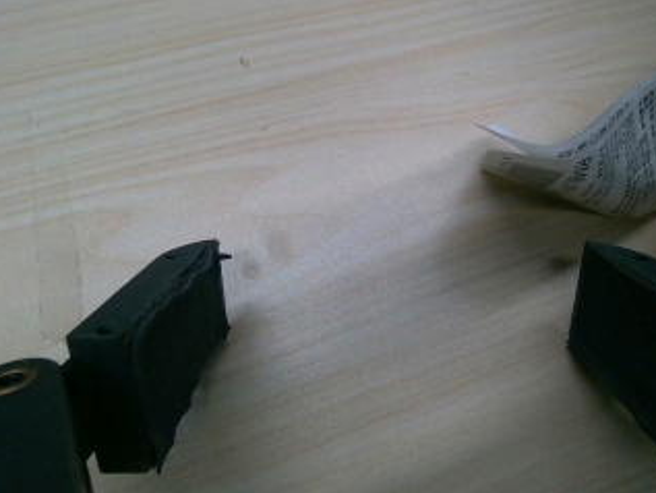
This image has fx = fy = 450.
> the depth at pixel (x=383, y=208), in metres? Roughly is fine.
0.12 metres
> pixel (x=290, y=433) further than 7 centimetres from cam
yes
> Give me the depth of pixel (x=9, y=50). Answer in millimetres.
155 millimetres
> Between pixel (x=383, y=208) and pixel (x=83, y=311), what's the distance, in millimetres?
76 millimetres
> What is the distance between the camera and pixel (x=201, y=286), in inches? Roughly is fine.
3 inches
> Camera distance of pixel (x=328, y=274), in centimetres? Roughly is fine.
11 centimetres
